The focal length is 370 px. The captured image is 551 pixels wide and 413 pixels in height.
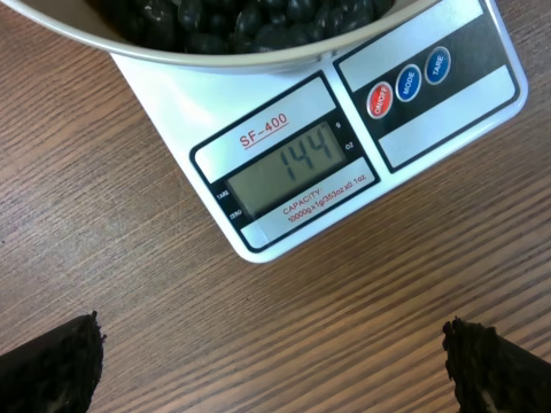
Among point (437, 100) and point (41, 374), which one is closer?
point (41, 374)

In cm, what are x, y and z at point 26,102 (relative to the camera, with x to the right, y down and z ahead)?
(-12.1, -5.1, 18.3)

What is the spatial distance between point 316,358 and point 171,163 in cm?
12.4

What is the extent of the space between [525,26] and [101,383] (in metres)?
0.279

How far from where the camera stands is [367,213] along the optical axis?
7.30 inches

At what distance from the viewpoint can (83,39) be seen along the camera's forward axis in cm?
7.7

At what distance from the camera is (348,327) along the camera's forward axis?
7.55 inches

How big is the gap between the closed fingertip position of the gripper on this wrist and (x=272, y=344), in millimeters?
105

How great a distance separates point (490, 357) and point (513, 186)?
0.133 meters

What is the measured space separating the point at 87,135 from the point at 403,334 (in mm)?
188

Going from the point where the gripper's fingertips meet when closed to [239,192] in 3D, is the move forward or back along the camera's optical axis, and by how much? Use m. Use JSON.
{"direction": "forward", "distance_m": 0.071}

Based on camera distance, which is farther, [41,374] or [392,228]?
[392,228]

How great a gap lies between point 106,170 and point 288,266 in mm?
103

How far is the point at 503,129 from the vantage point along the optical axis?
180 millimetres

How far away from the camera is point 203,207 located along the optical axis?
0.187 m

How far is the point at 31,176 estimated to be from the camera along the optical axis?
0.187 m

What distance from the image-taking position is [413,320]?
0.627ft

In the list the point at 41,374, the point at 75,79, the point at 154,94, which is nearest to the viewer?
the point at 41,374

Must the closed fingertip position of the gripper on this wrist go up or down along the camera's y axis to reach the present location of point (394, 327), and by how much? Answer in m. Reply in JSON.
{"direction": "down", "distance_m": 0.029}

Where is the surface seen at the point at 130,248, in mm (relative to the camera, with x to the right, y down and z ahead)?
(-73, 21, 189)

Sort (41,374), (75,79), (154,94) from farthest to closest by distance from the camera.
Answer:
(75,79) → (154,94) → (41,374)

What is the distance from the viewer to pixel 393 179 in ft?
0.550

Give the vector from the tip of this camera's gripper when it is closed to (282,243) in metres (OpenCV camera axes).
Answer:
(0.002, -0.017, 0.076)

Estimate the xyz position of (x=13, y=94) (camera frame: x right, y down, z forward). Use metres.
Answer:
(-0.128, -0.055, 0.183)

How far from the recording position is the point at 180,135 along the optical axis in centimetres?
16.1

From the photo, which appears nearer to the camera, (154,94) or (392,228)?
(154,94)

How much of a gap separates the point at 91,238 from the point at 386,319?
0.156 meters
